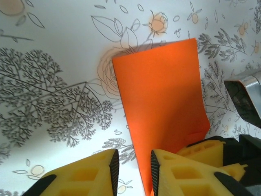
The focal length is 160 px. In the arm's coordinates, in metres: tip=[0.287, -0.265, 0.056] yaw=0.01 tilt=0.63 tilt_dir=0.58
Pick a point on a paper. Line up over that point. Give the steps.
Paper: pixel (163, 105)
Going straight down, the gripper lands at: (108, 135)
Gap right in the picture ≈ 0.055 m
Gap up in the picture ≈ 0.018 m
Picture right, in the arm's axes = (cos(yaw), sin(yaw)) = (cos(0.01), sin(0.01)) = (1.000, 0.010)
Picture up, in the arm's axes = (-sin(yaw), cos(yaw)) = (-0.010, 1.000)
Move = gap right * picture right + gap up * picture up = 0.055 * (1.000, 0.010) + 0.018 * (-0.010, 1.000) = (0.055, 0.019) m
Target = tip + move = (0.287, -0.265) + (0.055, 0.019) = (0.342, -0.246) m
Distance to move = sqrt(0.055^2 + 0.019^2) = 0.058 m
Lined up already (within 0.02 m)? 0.058 >= 0.02, so no
